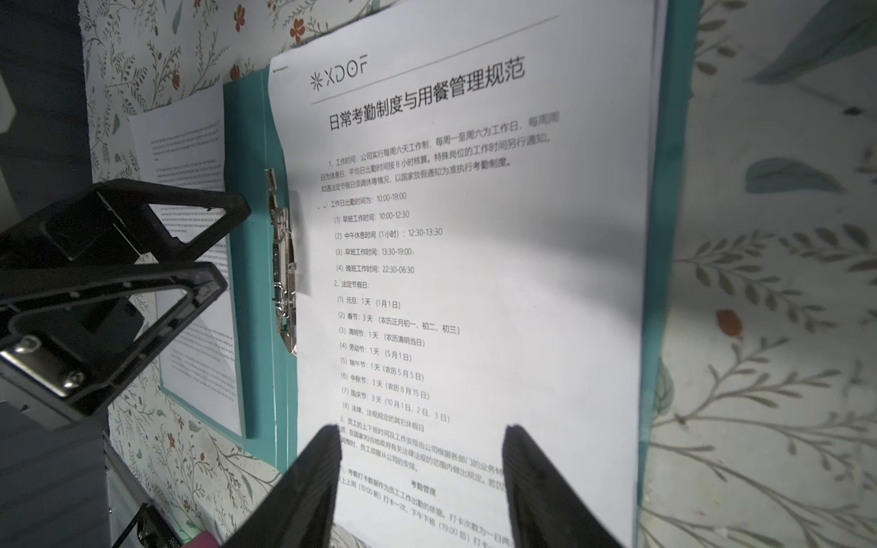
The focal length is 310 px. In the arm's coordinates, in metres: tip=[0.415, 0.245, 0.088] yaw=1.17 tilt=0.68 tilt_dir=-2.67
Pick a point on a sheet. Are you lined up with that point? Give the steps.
Sheet: at (464, 132)
Going straight down, the gripper lands at: (494, 366)
Error right in the picture ≈ -0.015 m
Error up in the picture ≈ 0.109 m
Picture right, in the arm's axes = (cos(yaw), sin(yaw)) = (cos(1.17), sin(1.17)) = (0.390, 0.921)
Picture up, in the arm's axes = (-sin(yaw), cos(yaw)) = (-0.921, 0.390)
Move = error right × picture right + error up × picture up = -0.015 × (0.390, 0.921) + 0.109 × (-0.921, 0.390) = (-0.106, 0.029) m
Goal = tip + move = (0.415, 0.245) + (-0.106, 0.029) = (0.309, 0.274) m
Distance to move = √((-0.106)² + 0.029²) = 0.110 m
Lined up (within 0.02 m)? 0.110 ≥ 0.02, so no
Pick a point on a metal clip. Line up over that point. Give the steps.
Metal clip: at (284, 259)
Going straight down, the gripper lands at: (494, 366)
Error right in the picture ≈ -0.140 m
Error up in the picture ≈ 0.048 m
Picture right, in the arm's axes = (cos(yaw), sin(yaw)) = (cos(1.17), sin(1.17)) = (0.390, 0.921)
Picture up, in the arm's axes = (-sin(yaw), cos(yaw)) = (-0.921, 0.390)
Move = error right × picture right + error up × picture up = -0.140 × (0.390, 0.921) + 0.048 × (-0.921, 0.390) = (-0.099, -0.110) m
Goal = tip + move = (0.415, 0.245) + (-0.099, -0.110) = (0.316, 0.135) m
Distance to move = √((-0.099)² + (-0.110)²) = 0.148 m
Lined up before the move (within 0.02 m)? 0.148 ≥ 0.02, so no
